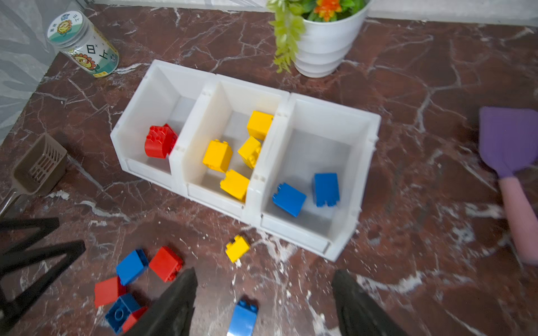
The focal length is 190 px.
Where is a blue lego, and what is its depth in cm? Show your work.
Location: (288, 197)
Edges: (277, 192), (301, 206)
Apparent size = sqrt((301 - 277)**2 + (206 - 192)**2) = 28 px
Real size ~ 4.0 cm
Distance from the camera = focal length * real size / apparent size = 190 * 4.0 / 28 = 27.1 cm
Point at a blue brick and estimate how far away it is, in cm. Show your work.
Location: (326, 193)
Edges: (324, 173), (326, 204)
Apparent size = sqrt((326 - 324)**2 + (204 - 173)**2) = 31 px
Real size ~ 4.2 cm
Distance from the camera = focal length * real size / apparent size = 190 * 4.2 / 31 = 25.7 cm
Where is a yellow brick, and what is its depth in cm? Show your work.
Location: (217, 158)
Edges: (213, 169), (223, 142)
Apparent size = sqrt((223 - 213)**2 + (169 - 142)**2) = 29 px
Real size ~ 4.4 cm
Distance from the camera = focal length * real size / apparent size = 190 * 4.4 / 29 = 28.8 cm
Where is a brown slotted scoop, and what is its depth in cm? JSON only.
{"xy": [38, 172], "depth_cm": 37.7}
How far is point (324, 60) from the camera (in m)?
0.309
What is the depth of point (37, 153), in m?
0.391
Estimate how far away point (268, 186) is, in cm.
25.6
